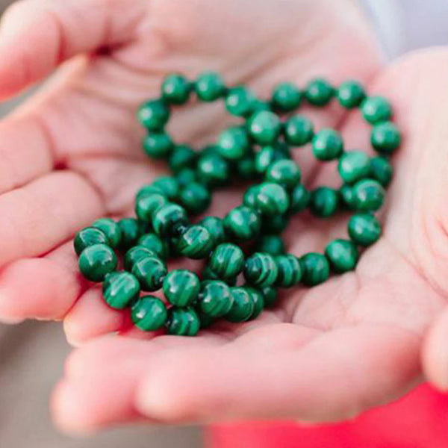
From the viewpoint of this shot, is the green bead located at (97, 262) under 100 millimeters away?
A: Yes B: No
B: No
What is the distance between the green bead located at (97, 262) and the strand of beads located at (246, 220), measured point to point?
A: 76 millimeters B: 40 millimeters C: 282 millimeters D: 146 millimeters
B: 40 millimeters
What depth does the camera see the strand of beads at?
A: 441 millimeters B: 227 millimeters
B: 227 millimeters
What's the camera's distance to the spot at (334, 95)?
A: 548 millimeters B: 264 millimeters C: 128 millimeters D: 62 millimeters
B: 264 millimeters
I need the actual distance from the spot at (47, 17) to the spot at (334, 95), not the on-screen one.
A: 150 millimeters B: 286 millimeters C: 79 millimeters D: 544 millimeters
C: 79 millimeters
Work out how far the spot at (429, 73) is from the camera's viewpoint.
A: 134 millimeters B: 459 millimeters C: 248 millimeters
C: 248 millimeters
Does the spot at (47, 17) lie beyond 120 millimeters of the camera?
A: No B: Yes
B: Yes
